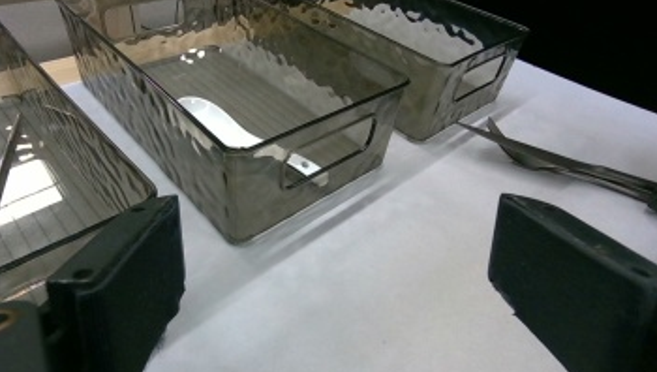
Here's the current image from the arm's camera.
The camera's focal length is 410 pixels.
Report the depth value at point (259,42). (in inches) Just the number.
15.7
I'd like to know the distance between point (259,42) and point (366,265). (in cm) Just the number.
25.5
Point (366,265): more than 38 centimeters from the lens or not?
No
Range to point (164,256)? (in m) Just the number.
0.085
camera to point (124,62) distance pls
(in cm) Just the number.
26.4
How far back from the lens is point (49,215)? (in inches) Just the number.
9.8
